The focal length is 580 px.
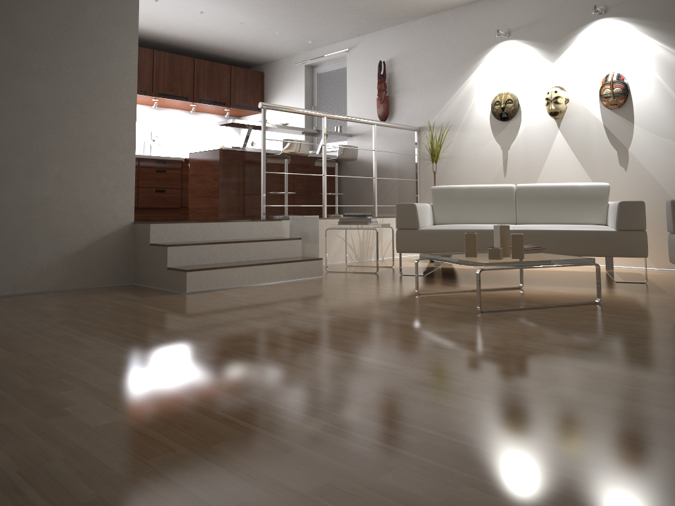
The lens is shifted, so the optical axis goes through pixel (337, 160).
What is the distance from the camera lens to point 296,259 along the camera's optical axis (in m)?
4.39

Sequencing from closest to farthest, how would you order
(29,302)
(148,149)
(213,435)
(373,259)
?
(213,435)
(29,302)
(373,259)
(148,149)

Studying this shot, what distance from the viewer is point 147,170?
7.52m

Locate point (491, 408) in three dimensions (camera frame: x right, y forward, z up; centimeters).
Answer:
(41, 153, -66)

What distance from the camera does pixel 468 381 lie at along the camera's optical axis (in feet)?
5.79

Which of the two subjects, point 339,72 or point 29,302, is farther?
point 339,72

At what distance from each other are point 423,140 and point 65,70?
13.2 ft

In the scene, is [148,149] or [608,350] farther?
[148,149]

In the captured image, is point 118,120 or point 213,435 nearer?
point 213,435

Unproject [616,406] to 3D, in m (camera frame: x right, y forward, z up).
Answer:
(0.74, 1.53, -0.65)

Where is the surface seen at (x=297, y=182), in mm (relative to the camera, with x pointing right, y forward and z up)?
(-491, 7103, -265)

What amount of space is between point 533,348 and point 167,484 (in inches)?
59.7

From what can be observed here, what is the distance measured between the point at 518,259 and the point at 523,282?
108cm

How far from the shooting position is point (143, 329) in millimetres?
2587

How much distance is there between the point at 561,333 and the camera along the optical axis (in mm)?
2448

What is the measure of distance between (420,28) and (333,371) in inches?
219

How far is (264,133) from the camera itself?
5187 mm

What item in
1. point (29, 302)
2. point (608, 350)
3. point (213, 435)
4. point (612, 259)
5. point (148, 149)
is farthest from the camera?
point (148, 149)

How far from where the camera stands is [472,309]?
3.02 m

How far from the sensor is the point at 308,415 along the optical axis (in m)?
1.48

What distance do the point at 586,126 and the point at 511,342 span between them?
3700mm

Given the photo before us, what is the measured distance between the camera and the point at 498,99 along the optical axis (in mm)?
6053

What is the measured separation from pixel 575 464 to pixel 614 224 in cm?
324
